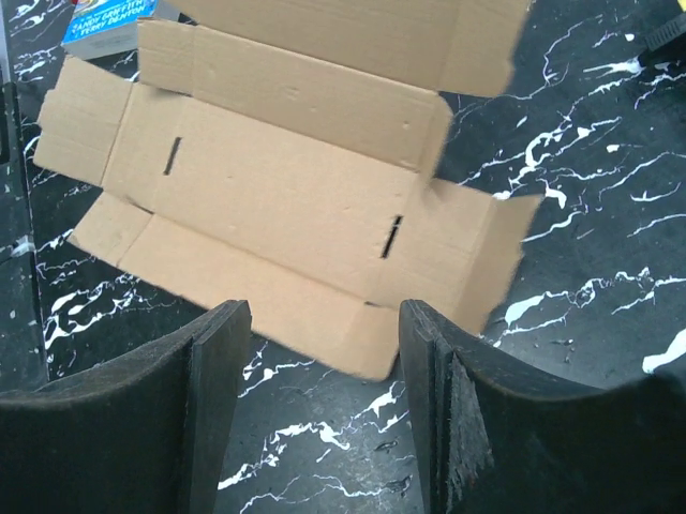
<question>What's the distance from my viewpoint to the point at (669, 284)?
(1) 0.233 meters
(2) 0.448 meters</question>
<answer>1</answer>
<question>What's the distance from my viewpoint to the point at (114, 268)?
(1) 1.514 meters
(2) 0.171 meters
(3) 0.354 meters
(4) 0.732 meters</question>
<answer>3</answer>
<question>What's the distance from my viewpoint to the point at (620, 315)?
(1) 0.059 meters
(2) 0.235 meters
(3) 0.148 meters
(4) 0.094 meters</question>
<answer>2</answer>
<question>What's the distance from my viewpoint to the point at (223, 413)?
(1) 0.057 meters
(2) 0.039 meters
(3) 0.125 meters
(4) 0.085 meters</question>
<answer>3</answer>
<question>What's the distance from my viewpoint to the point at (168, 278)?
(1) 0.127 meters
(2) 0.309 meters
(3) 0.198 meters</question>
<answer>2</answer>
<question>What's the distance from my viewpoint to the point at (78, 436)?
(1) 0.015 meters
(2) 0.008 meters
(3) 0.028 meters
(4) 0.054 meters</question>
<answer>4</answer>
